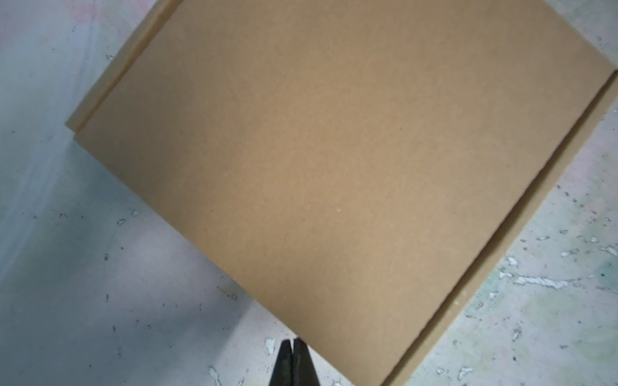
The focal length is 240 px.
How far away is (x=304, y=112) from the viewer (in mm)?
91

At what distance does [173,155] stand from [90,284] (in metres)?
0.109

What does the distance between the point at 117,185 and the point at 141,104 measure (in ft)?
0.243

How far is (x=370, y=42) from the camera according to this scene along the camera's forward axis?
9.5cm

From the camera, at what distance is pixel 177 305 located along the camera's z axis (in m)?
0.129

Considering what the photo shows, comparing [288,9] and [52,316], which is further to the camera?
[52,316]

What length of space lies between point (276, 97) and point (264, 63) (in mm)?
13

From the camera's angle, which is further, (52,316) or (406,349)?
(52,316)

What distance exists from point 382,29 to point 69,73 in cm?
17.3

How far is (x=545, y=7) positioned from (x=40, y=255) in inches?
10.52

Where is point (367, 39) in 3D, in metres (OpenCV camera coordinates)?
(0.021, -0.053, 0.095)

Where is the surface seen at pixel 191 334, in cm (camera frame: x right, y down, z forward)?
(-6.9, 7.9, 12.9)

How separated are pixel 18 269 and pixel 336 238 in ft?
0.613

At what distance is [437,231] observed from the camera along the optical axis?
0.092 metres

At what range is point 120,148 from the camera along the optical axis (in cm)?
8.3

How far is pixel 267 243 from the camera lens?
86 mm

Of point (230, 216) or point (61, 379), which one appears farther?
point (61, 379)

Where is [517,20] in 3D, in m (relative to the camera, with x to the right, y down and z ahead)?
(0.078, -0.061, 0.102)

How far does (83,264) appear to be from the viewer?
0.415 feet

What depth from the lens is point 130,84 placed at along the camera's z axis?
0.280 ft

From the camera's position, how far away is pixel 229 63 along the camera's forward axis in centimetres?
9.0
